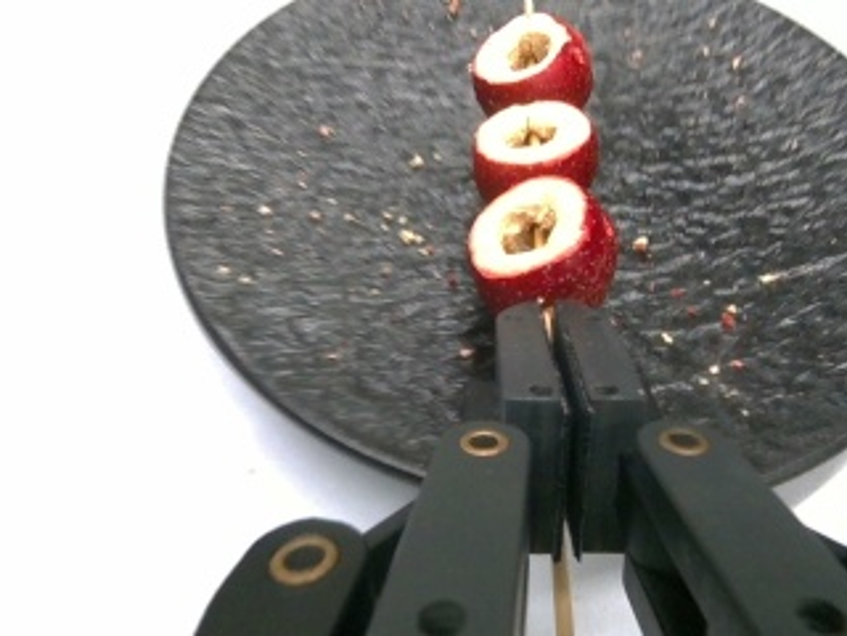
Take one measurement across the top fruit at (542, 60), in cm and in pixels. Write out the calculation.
Physical size ≈ 3.1 cm
Edges: (471, 65), (587, 58)
Apparent size = sqrt((587 - 471)^2 + (65 - 58)^2) = 116 px
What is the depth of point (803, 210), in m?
0.16
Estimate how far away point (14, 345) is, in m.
0.14
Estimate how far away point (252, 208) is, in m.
0.15
